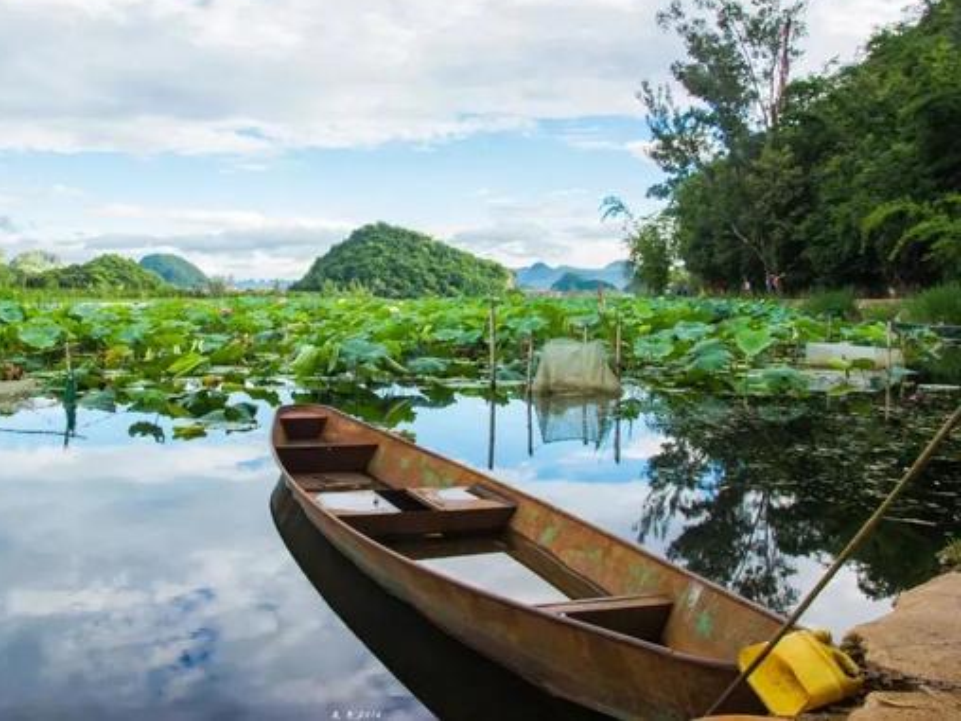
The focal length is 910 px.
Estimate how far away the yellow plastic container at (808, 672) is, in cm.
194.5
